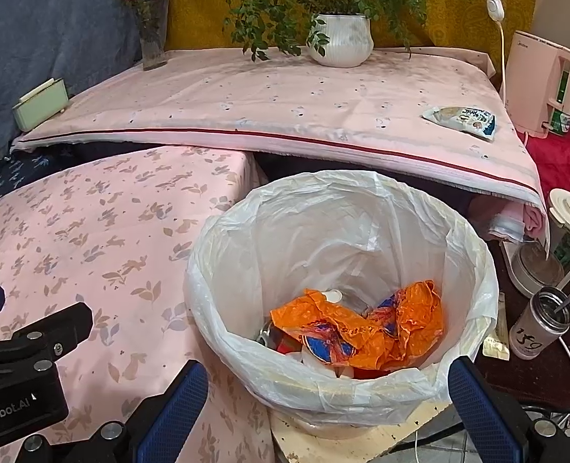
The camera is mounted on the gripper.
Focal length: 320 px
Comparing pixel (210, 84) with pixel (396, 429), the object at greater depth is pixel (210, 84).
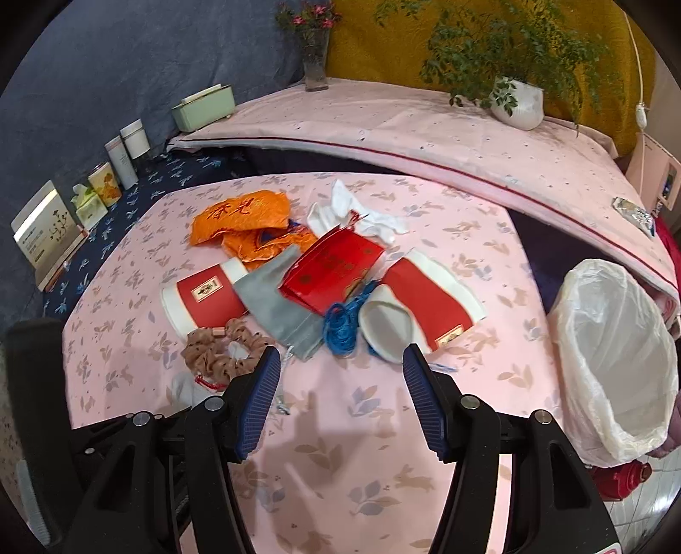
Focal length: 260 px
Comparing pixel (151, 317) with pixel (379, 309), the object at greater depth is pixel (151, 317).
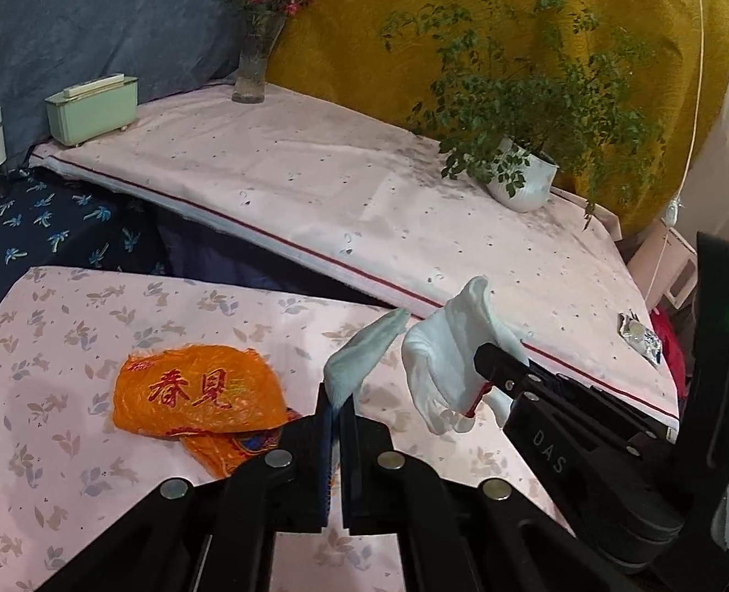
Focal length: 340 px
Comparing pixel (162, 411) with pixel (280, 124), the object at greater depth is pixel (280, 124).
